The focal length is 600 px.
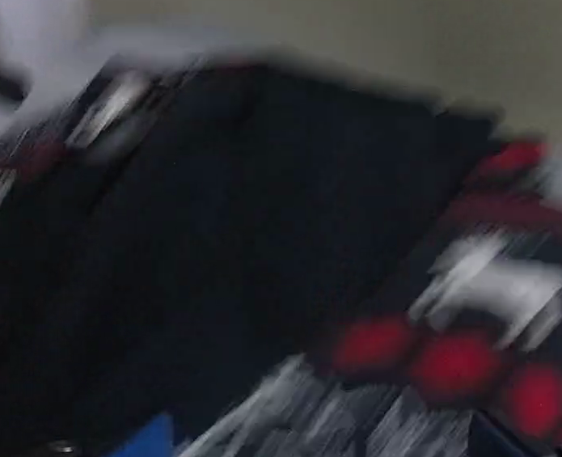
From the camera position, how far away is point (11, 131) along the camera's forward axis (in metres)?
0.448

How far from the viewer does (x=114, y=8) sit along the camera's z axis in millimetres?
797

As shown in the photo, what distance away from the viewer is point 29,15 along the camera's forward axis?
73.7 cm

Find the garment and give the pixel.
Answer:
(90, 281)

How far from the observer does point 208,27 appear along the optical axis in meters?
0.738

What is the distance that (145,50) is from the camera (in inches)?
25.93

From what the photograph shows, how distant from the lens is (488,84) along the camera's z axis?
22.28 inches

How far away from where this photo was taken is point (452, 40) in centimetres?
57.0
